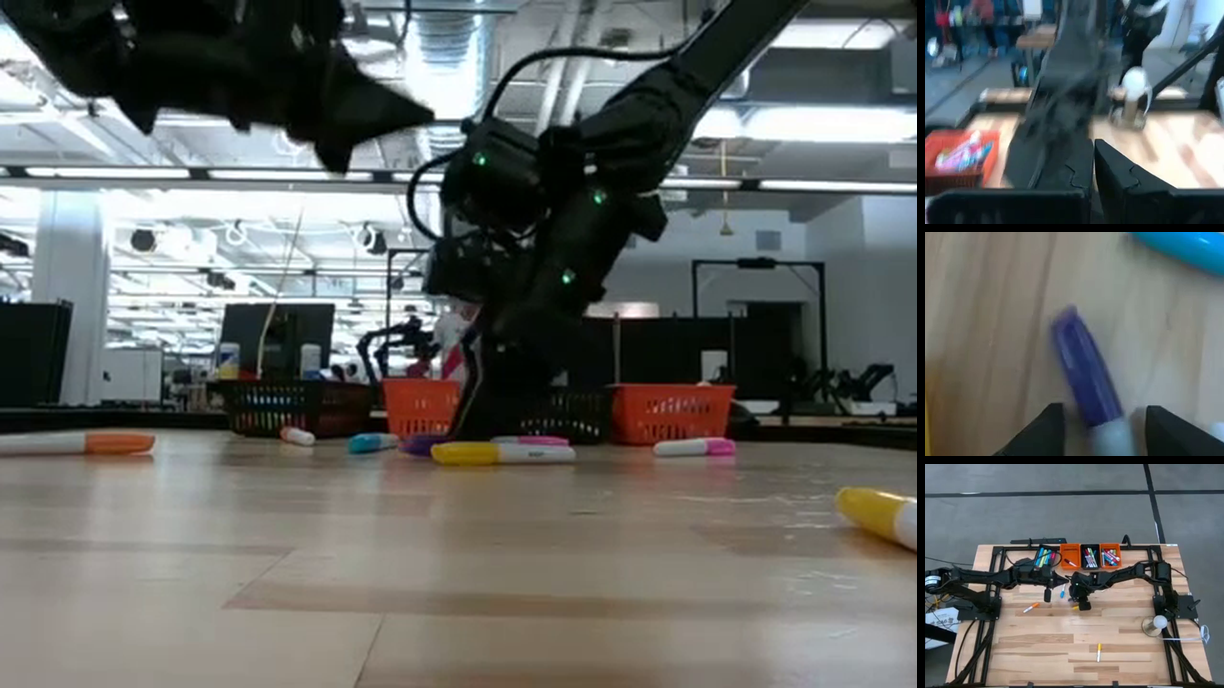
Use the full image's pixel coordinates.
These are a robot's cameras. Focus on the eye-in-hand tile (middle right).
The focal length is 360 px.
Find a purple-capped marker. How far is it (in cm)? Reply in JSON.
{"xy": [1085, 381], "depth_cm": 9.9}
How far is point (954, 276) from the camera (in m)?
0.111
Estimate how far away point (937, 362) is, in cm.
10.6
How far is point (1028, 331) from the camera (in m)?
0.109
